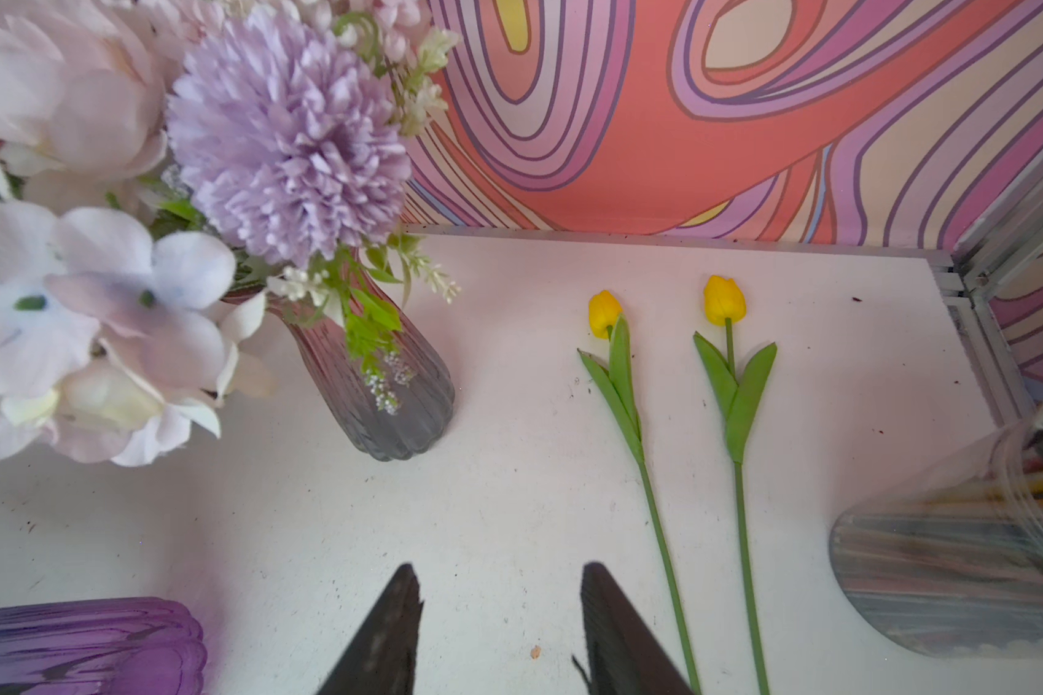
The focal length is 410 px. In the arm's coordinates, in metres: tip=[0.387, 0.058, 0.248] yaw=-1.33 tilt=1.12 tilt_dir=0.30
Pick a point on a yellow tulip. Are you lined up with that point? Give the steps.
Yellow tulip: at (601, 307)
Spot straight below the gripper: (539, 653)
Gap right in the picture ≈ 0.075 m
Gap up in the picture ≈ 0.263 m
Picture right, in the arm's axes = (cos(yaw), sin(yaw)) = (cos(-1.33), sin(-1.33)) = (0.238, -0.971)
Picture up, in the arm's axes = (-sin(yaw), cos(yaw)) = (0.971, 0.238)
Move = gap right × picture right + gap up × picture up = 0.075 × (0.238, -0.971) + 0.263 × (0.971, 0.238) = (0.273, -0.010) m
Goal = tip + move = (0.387, 0.058) + (0.273, -0.010) = (0.660, 0.048) m
Length of the move = √(0.273² + (-0.010)²) = 0.273 m
Lined up (within 0.02 m)? 0.273 ≥ 0.02, so no
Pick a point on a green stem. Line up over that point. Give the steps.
Green stem: at (741, 506)
Spot straight below the gripper: (539, 653)
Gap right in the picture ≈ 0.155 m
Gap up in the picture ≈ 0.085 m
Picture right, in the arm's axes = (cos(yaw), sin(yaw)) = (cos(-1.33), sin(-1.33)) = (0.238, -0.971)
Picture up, in the arm's axes = (-sin(yaw), cos(yaw)) = (0.971, 0.238)
Move = gap right × picture right + gap up × picture up = 0.155 × (0.238, -0.971) + 0.085 × (0.971, 0.238) = (0.119, -0.130) m
Goal = tip + move = (0.387, 0.058) + (0.119, -0.130) = (0.506, -0.072) m
Length of the move = √(0.119² + (-0.130)²) = 0.176 m
Already lined up (within 0.02 m)? 0.176 ≥ 0.02, so no
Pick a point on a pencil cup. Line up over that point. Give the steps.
Pencil cup: at (970, 560)
Spot straight below the gripper: (539, 653)
Gap right in the picture ≈ 0.203 m
Gap up in the picture ≈ 0.028 m
Picture right, in the arm's axes = (cos(yaw), sin(yaw)) = (cos(-1.33), sin(-1.33)) = (0.238, -0.971)
Picture up, in the arm's axes = (-sin(yaw), cos(yaw)) = (0.971, 0.238)
Move = gap right × picture right + gap up × picture up = 0.203 × (0.238, -0.971) + 0.028 × (0.971, 0.238) = (0.076, -0.190) m
Goal = tip + move = (0.387, 0.058) + (0.076, -0.190) = (0.463, -0.132) m
Length of the move = √(0.076² + (-0.190)²) = 0.205 m
Already lined up (within 0.02 m)? 0.205 ≥ 0.02, so no
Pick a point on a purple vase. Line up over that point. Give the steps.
Purple vase: at (106, 660)
Spot straight below the gripper: (539, 653)
Gap right in the picture ≈ -0.265 m
Gap up in the picture ≈ -0.008 m
Picture right, in the arm's axes = (cos(yaw), sin(yaw)) = (cos(-1.33), sin(-1.33)) = (0.238, -0.971)
Picture up, in the arm's axes = (-sin(yaw), cos(yaw)) = (0.971, 0.238)
Move = gap right × picture right + gap up × picture up = -0.265 × (0.238, -0.971) + (-0.008) × (0.971, 0.238) = (-0.071, 0.255) m
Goal = tip + move = (0.387, 0.058) + (-0.071, 0.255) = (0.316, 0.313) m
Length of the move = √((-0.071)² + 0.255²) = 0.265 m
Already lined up (within 0.02 m)? 0.265 ≥ 0.02, so no
